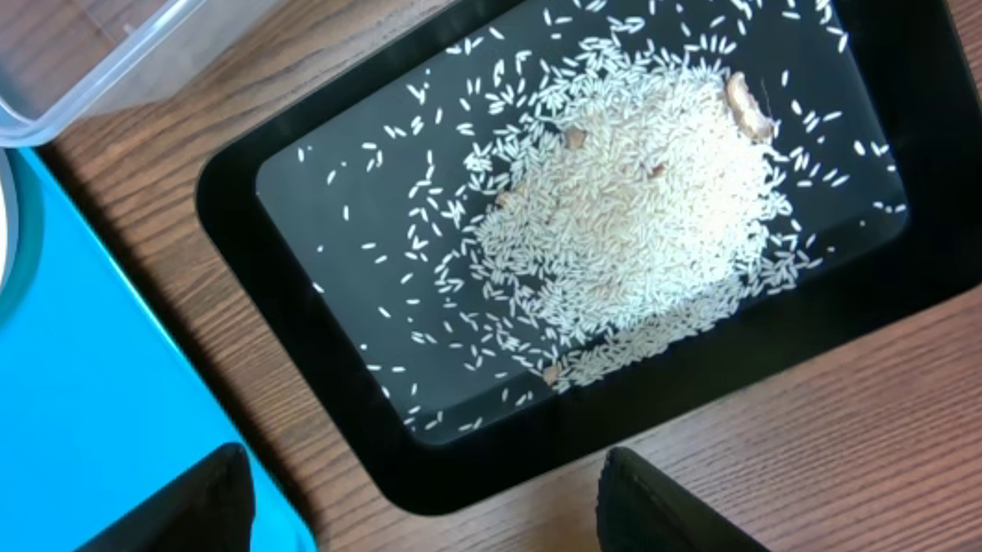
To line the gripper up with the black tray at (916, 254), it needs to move 212 mm right.
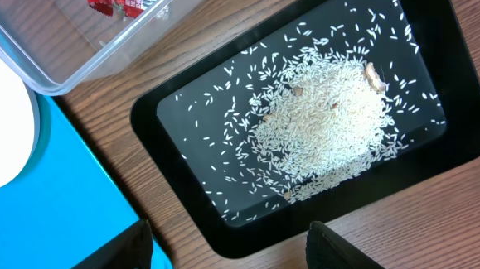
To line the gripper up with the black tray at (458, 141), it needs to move 218 mm right.
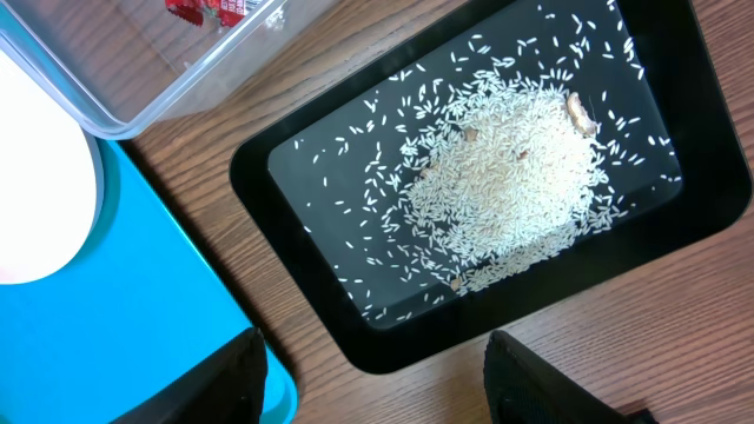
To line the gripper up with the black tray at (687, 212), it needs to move 211 mm right.
